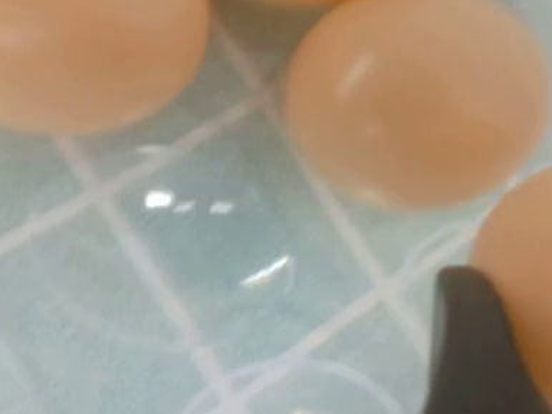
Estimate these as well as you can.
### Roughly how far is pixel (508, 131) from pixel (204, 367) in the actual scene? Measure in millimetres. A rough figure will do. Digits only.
74

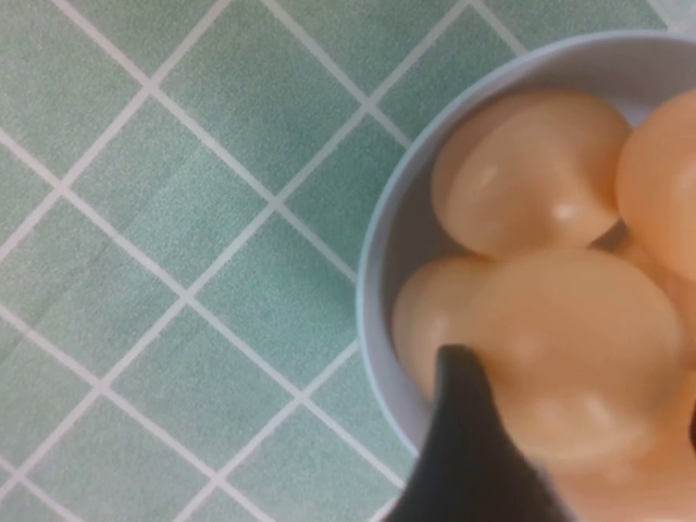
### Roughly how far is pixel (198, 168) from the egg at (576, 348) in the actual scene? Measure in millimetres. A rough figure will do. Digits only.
126

